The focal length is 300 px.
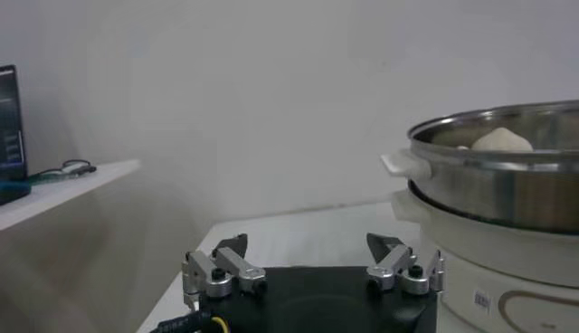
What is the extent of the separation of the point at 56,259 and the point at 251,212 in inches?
23.30

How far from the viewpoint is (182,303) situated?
0.481 m

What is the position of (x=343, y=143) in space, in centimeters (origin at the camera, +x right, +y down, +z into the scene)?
(12.1, -6.2, 70.9)

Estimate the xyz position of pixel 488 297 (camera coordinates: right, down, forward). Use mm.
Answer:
(205, 134, 308)

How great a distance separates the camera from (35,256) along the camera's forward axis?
0.840 meters

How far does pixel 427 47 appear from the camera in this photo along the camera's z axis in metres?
0.643

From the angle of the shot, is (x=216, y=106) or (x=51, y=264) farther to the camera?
(x=51, y=264)

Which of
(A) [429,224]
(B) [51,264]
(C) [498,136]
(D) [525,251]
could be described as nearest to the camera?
(D) [525,251]

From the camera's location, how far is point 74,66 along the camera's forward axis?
70.3cm

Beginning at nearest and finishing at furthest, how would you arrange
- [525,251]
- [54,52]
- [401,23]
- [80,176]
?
[525,251] < [80,176] < [401,23] < [54,52]

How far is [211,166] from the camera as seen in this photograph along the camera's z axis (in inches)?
29.27

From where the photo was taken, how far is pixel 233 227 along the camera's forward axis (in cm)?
72.5

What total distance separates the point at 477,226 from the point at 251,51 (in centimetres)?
56.8

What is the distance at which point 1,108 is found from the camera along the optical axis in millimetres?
667

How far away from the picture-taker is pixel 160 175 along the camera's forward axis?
758mm

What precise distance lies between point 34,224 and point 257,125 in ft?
2.260

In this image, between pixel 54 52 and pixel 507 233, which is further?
pixel 54 52

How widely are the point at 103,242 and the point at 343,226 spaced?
66.3 cm

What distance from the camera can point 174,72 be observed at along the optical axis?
2.271 feet

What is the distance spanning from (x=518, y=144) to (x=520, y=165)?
20.0cm

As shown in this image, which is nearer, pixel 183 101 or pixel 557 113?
pixel 557 113

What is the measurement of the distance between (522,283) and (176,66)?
0.725 metres

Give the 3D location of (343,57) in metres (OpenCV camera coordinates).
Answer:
(0.113, -0.249, 0.660)
